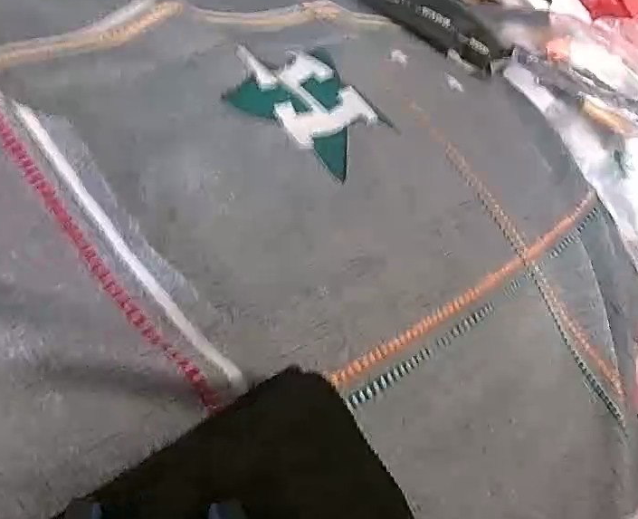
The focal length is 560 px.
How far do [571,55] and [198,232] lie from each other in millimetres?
408

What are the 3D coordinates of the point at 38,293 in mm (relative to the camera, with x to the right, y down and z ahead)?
(-85, 9, 154)

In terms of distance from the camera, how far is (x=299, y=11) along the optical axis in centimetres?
34.8

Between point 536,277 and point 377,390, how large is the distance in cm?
14.6

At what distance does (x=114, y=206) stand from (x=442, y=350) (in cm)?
14.2

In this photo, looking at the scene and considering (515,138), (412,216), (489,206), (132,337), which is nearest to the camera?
(132,337)

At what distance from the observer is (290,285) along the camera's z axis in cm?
20.4

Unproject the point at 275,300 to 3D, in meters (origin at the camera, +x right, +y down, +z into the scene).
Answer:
(-0.015, 0.014, 0.197)

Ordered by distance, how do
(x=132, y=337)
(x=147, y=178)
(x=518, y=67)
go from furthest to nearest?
(x=518, y=67), (x=147, y=178), (x=132, y=337)

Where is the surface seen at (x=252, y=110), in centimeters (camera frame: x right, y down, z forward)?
(-2.7, -6.8, 24.9)

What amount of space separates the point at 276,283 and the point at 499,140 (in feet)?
0.776

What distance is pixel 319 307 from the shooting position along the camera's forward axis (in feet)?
0.674

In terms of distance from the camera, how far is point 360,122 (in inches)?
11.22

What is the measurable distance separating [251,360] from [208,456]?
46 mm

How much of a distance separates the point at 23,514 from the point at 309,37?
29.4cm

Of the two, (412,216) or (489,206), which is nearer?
(412,216)

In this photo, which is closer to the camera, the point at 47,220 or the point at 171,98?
the point at 47,220

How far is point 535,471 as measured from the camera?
23.1 centimetres

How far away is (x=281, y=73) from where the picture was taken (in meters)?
0.277

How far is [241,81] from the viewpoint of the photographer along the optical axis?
10.13 inches

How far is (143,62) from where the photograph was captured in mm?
240

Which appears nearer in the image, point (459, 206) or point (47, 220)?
point (47, 220)

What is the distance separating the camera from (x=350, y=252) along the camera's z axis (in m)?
0.229
